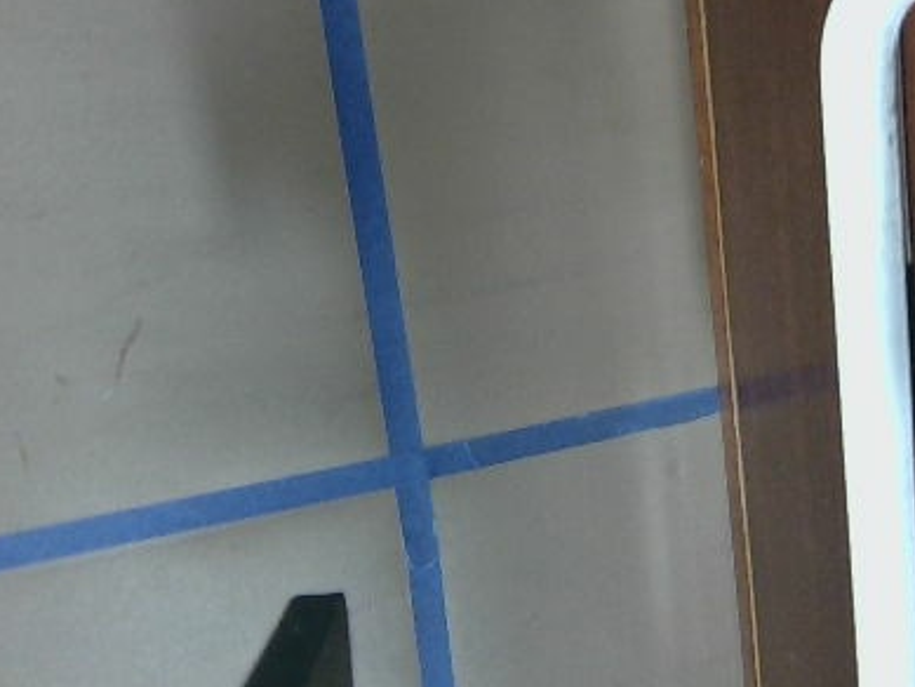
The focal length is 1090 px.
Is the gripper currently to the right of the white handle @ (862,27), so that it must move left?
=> no
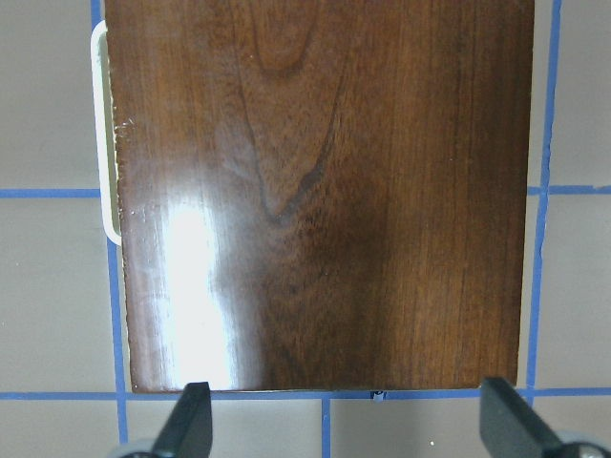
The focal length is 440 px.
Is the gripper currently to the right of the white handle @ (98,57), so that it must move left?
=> yes
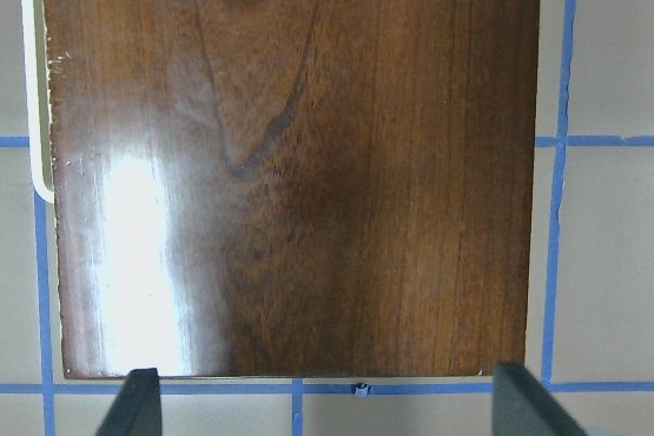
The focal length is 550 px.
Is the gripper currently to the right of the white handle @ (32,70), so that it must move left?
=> yes
